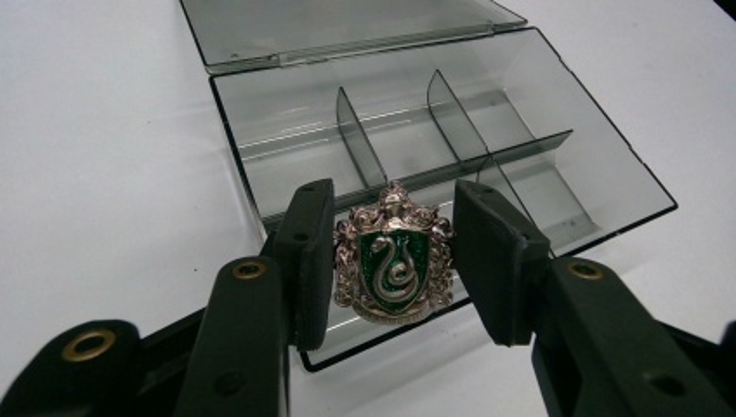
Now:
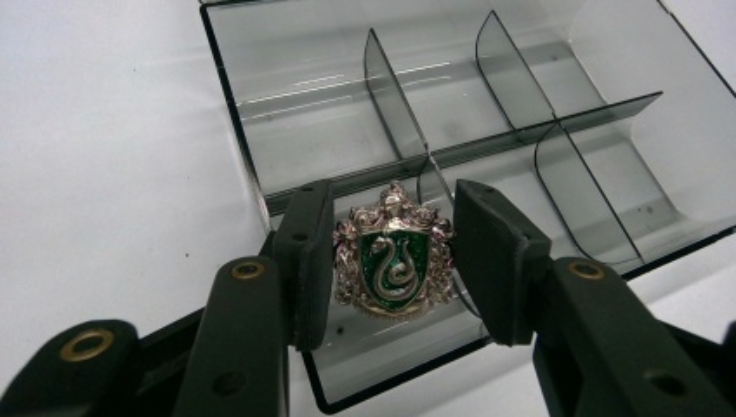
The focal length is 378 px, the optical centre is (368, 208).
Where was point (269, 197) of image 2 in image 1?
[265, 219]
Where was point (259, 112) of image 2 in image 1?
[251, 154]
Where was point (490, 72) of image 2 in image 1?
[440, 116]
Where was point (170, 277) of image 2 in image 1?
[183, 287]
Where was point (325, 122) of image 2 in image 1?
[306, 160]
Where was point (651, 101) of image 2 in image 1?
[566, 137]
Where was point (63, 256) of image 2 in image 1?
[94, 273]
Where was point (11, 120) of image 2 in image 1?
[50, 165]
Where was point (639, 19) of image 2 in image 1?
[551, 75]
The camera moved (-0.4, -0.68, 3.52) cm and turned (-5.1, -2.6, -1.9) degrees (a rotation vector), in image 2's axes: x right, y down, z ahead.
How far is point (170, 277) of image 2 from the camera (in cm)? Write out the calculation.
Match in image 1: (183, 287)
Lens distortion: small
Corrected for the turn = (183, 287) rotated by (5.1, 2.6, 1.9) degrees = (204, 246)
Disparity in x = 204 - 170 = 34 px
Pixels from centre = 204 - 368 = -164 px
Depth = (focal length * move right - pixels from centre * move ahead) / disparity = (378 * (-0.4) - (-164) * 3.52) / 34 = (-151.2 - (-577.28)) / 34 = 426.08 / 34 = 12.5 cm
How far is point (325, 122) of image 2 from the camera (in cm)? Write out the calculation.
Match in image 1: (306, 160)
Lens distortion: small
Corrected for the turn = (306, 160) rotated by (5.1, 2.6, 1.9) degrees = (325, 124)
Disparity in y = 124 - 122 = 2 px, too small to triangulate
Depth by eye: about 15.9 cm
